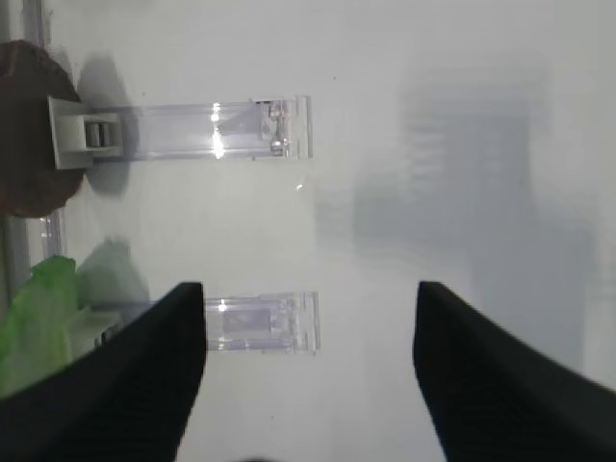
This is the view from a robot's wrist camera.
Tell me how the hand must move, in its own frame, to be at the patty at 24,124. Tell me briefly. It needs 0.140 m left, 0.024 m up and 0.130 m forward.
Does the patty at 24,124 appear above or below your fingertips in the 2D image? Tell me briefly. In the 2D image, the patty at 24,124 is above the fingertips.
